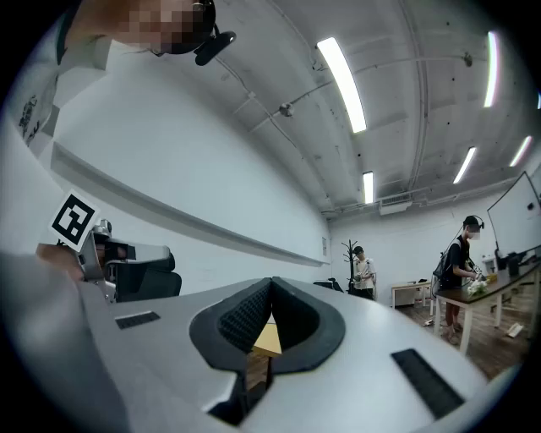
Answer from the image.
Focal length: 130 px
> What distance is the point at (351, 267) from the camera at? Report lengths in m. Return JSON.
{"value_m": 2.00}
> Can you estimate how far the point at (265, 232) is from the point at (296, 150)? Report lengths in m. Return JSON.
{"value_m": 1.66}
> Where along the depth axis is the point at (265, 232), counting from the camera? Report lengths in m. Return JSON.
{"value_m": 1.73}
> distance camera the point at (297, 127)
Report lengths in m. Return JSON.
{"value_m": 1.96}
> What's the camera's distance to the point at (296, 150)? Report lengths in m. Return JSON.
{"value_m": 2.25}
